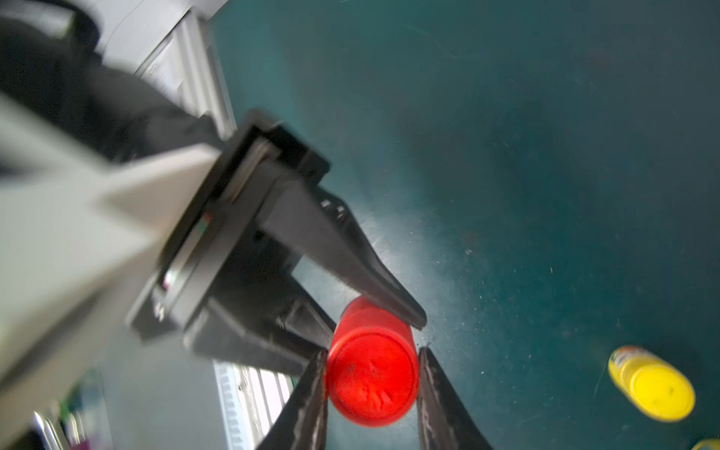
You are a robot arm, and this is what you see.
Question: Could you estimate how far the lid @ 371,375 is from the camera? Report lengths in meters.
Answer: Approximately 0.087 m.

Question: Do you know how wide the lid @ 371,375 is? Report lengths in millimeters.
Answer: Best guess: 31 mm.

